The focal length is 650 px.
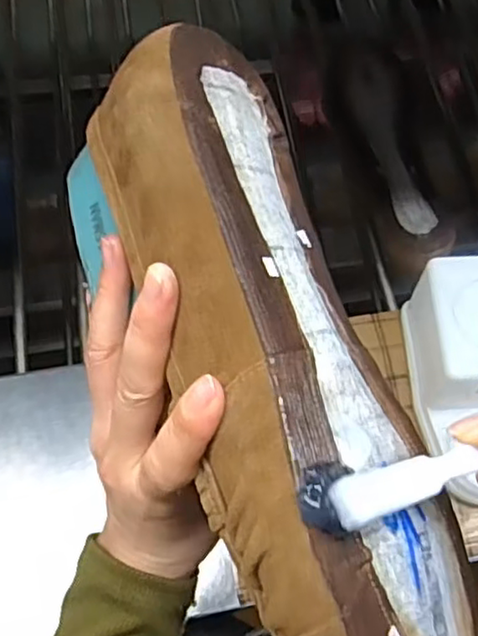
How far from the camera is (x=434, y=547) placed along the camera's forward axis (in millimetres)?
227

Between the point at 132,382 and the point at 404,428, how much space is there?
10.3 centimetres

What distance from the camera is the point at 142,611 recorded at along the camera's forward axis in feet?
0.945

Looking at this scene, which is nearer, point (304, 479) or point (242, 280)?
point (304, 479)

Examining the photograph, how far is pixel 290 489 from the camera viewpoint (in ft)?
0.608

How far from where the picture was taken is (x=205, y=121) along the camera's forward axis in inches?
9.31

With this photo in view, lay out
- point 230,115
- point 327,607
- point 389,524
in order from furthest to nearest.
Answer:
point 230,115
point 389,524
point 327,607

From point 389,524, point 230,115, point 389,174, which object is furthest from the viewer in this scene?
point 389,174

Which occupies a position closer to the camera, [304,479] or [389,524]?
[304,479]

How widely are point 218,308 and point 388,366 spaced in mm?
417

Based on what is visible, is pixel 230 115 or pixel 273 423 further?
pixel 230 115

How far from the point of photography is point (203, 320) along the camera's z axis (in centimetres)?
21.4

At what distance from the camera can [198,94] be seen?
240 millimetres

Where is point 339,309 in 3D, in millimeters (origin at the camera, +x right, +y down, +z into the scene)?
(39, -3, 248)

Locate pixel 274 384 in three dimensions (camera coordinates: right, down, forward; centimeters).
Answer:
(1.1, 2.1, 19.7)

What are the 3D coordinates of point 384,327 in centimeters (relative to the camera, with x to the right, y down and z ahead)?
(14.1, 1.0, 61.7)

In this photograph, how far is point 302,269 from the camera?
0.240 meters

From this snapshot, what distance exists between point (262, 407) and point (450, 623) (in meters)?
0.109

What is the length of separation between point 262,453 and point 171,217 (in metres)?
0.087

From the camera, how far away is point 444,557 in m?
0.232

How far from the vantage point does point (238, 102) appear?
257 millimetres

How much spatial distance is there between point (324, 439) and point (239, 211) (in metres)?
0.083

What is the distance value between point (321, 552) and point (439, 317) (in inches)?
14.32
